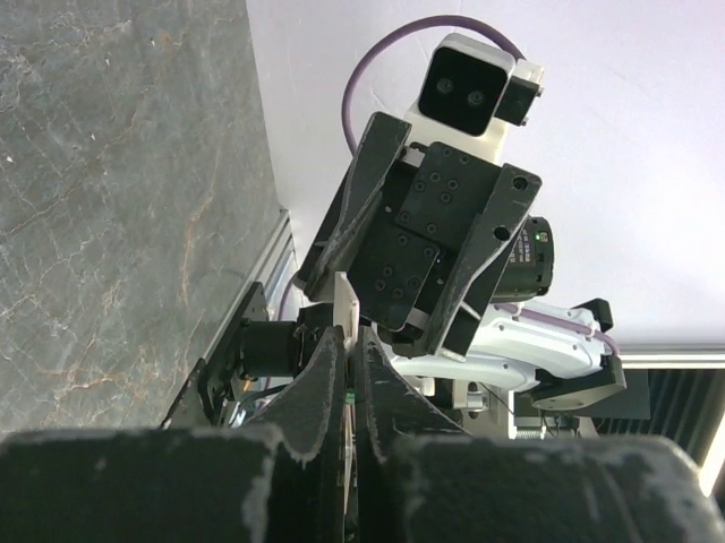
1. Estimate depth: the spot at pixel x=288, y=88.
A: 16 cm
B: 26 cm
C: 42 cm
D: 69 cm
D
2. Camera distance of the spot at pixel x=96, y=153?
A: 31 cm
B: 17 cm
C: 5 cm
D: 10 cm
A
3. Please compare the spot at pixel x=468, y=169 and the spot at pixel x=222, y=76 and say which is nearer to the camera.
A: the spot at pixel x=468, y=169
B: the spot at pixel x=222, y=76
A
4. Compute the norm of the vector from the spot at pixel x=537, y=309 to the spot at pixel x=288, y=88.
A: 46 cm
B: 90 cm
A
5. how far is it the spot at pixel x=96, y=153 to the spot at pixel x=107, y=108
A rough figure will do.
4 cm.
